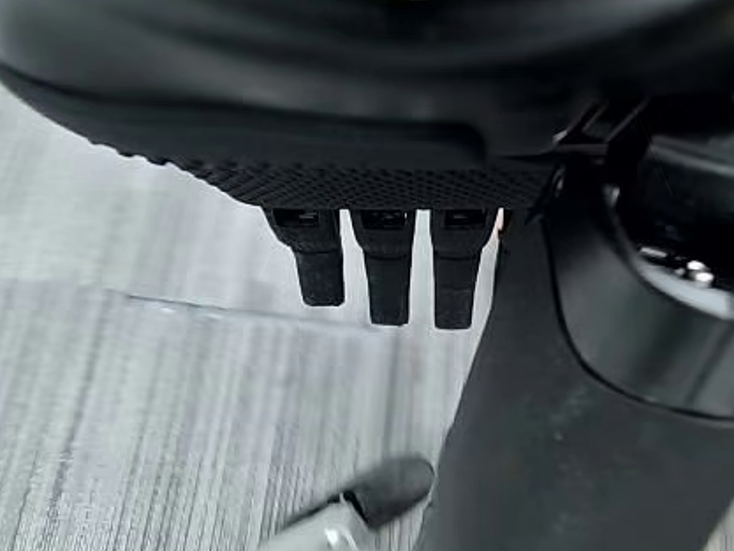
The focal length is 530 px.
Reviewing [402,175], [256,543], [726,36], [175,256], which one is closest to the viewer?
[726,36]

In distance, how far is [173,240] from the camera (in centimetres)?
70.1

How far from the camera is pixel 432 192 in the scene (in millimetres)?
81

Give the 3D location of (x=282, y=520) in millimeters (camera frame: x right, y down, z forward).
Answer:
(-89, 262, 575)

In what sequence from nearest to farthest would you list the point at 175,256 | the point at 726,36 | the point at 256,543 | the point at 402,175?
the point at 726,36 → the point at 402,175 → the point at 256,543 → the point at 175,256

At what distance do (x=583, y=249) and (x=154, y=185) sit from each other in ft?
2.44

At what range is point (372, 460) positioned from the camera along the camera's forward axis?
23.64 inches

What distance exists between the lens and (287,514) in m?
0.58

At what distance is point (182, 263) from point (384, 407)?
0.30 meters

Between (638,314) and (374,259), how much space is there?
11.3 centimetres

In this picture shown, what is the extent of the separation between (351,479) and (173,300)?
0.978ft

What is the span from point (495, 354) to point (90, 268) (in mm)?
708

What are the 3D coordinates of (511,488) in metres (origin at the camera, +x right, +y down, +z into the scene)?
(0.017, 0.026, 0.062)

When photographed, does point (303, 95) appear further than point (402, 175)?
No

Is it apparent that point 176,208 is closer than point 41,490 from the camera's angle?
No

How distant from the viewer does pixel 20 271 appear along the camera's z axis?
68.2 centimetres

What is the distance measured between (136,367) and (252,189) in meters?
0.61

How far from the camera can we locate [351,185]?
8.8cm

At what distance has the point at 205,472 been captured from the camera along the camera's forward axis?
0.59 m

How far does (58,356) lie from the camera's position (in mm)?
643

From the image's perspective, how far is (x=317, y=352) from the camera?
647 millimetres

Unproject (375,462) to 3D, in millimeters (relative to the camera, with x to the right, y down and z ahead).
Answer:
(11, 212, 599)

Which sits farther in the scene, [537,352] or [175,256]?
[175,256]
